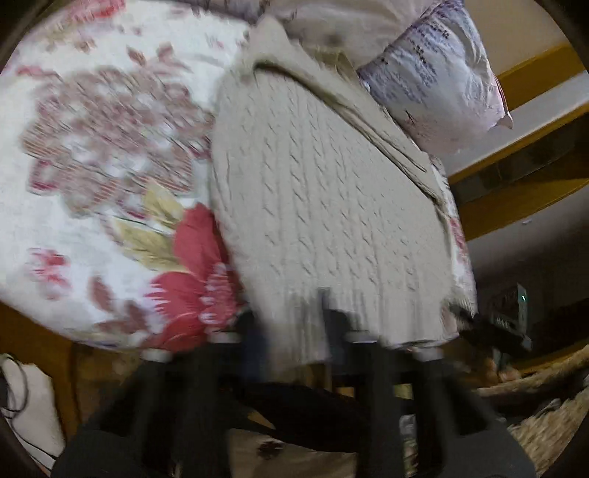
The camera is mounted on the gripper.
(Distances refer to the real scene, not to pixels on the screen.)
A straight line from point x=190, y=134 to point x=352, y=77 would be 14 inches long.
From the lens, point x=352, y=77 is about 13 inches away.
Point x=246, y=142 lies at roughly 6 inches from the camera.
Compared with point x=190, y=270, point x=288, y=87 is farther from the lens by 4 inches.
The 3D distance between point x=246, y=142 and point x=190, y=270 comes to 4 inches.
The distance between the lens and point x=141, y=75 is 5 inches.
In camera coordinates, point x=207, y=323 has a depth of 4 inches.
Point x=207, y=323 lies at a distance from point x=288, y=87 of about 9 inches.
